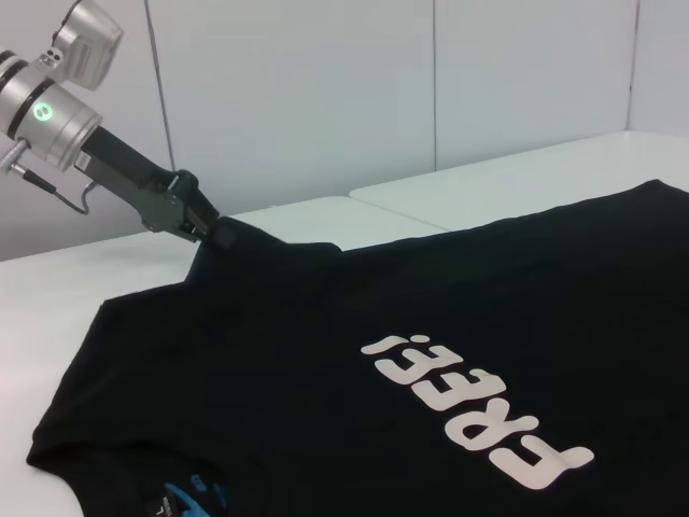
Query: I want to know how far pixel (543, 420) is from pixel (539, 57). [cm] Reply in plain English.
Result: Straight line: 79.9 centimetres.
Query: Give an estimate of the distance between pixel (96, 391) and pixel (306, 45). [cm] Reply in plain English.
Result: About 58.0 centimetres apart.
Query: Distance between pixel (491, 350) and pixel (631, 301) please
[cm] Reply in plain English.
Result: 13.8 centimetres
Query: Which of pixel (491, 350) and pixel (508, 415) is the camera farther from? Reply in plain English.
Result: Pixel (491, 350) is deeper.
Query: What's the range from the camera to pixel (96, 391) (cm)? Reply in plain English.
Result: Somewhere near 42.0 centimetres.
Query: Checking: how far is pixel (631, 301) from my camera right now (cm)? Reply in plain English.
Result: Close to 50.7 centimetres.
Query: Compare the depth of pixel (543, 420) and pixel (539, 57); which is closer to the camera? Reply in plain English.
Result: That would be pixel (543, 420).
